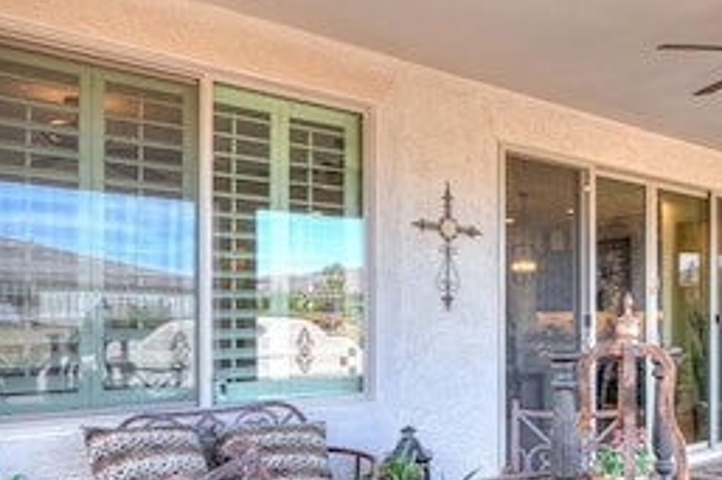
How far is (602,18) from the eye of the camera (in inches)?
136

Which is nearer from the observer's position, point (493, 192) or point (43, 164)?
point (43, 164)

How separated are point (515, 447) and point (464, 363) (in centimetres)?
106

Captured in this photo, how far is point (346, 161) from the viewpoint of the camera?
4.31 metres

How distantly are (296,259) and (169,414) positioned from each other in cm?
95

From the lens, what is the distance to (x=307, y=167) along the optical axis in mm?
4203

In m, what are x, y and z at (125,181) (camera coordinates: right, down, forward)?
(-0.96, -0.24, 3.78)

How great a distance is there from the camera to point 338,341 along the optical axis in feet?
13.7

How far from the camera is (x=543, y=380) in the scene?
493cm

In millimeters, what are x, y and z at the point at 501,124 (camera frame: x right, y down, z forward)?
(895, -713, 4714)

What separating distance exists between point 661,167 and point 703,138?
1.35ft

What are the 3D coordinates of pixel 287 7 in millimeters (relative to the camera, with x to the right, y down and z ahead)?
(-273, -1052, 3788)

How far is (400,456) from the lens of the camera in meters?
3.83

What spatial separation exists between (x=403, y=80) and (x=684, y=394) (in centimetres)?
335

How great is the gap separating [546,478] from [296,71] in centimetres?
245

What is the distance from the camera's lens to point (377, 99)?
4.31 m

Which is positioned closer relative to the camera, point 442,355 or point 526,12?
point 526,12

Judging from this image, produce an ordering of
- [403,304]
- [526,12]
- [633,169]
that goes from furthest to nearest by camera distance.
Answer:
[633,169] > [403,304] > [526,12]

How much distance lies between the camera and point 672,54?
149 inches

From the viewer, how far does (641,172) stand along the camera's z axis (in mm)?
5414

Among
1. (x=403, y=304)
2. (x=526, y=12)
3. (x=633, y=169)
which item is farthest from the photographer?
(x=633, y=169)

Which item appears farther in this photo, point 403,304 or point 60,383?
point 403,304

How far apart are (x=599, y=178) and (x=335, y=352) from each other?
2.38m
